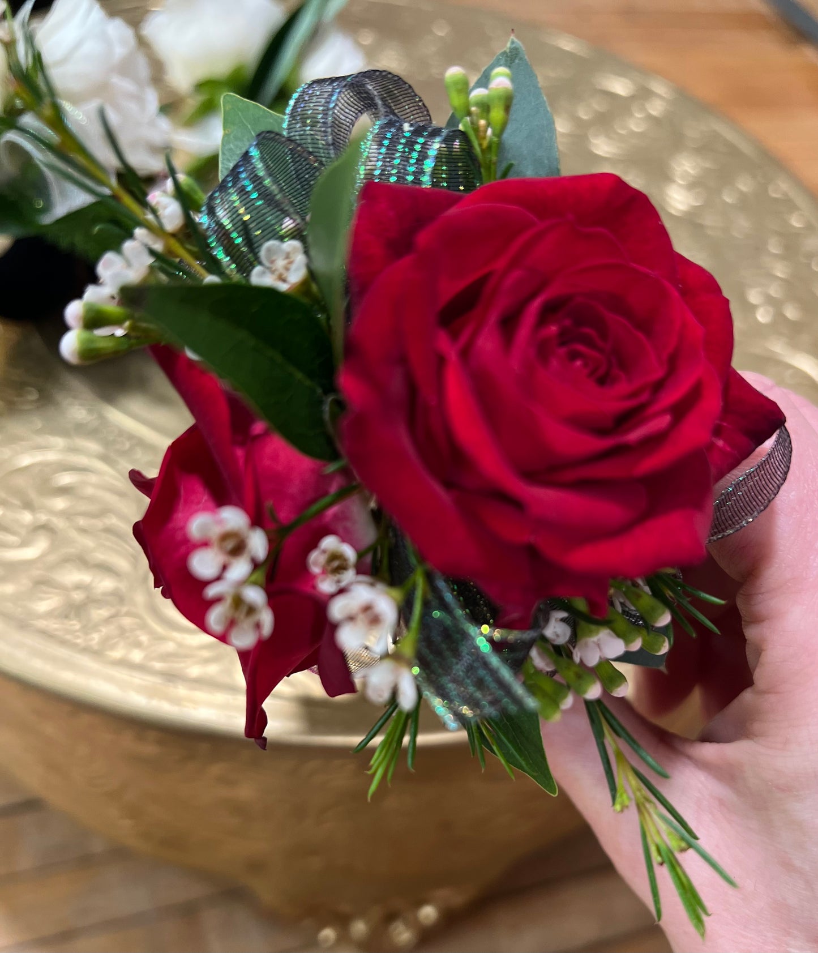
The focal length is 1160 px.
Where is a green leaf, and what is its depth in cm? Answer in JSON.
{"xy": [333, 236], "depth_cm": 13.9}
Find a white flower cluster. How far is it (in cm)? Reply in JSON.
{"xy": [123, 270], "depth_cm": 15.3}
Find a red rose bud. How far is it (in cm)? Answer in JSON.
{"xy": [540, 384], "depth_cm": 13.8}
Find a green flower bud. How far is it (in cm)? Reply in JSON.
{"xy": [93, 346], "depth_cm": 15.1}
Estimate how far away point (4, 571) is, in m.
0.257
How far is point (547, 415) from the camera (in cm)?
13.5
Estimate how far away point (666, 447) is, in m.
0.139
